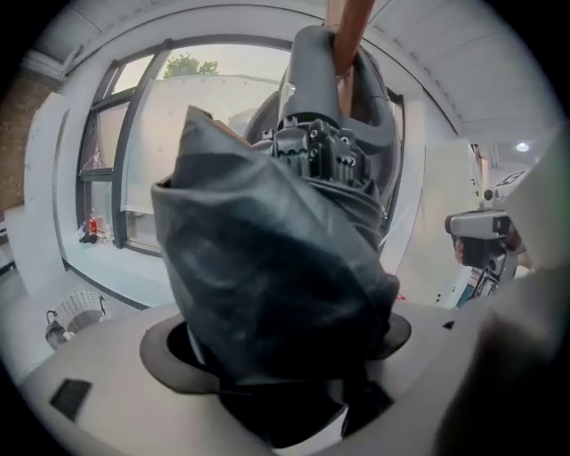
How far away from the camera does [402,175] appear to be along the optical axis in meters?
1.075

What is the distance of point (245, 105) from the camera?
80.2 cm

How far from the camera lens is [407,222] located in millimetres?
1001

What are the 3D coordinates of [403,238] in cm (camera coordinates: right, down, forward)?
(113.0, 9.4, 102.4)

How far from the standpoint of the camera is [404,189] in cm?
104.1

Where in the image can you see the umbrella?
[268,286]

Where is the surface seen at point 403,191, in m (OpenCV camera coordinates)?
(1.199, -0.375, 1.062)

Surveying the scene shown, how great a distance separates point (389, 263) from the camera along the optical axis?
112.1 centimetres

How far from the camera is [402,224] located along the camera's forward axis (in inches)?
41.50

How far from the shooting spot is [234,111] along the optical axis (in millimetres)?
802

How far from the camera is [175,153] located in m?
0.802
